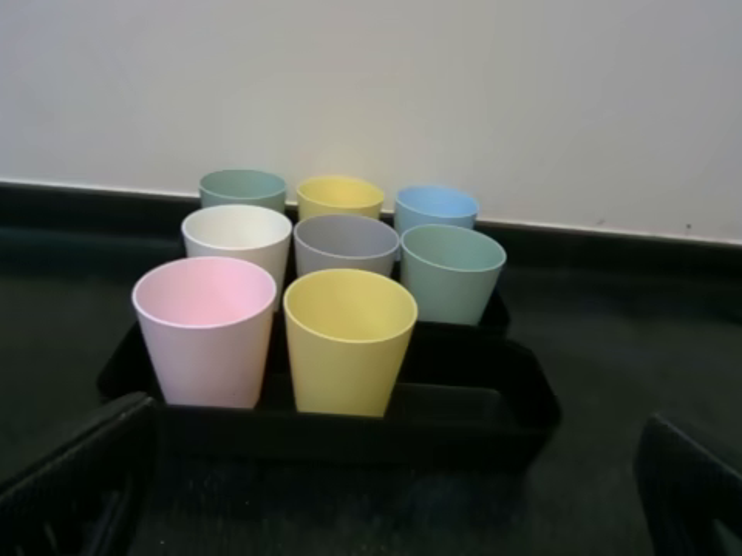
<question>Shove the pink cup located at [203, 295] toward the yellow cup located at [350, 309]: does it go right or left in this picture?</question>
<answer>right</answer>
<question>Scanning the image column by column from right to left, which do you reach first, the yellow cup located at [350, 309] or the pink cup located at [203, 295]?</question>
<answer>the yellow cup</answer>
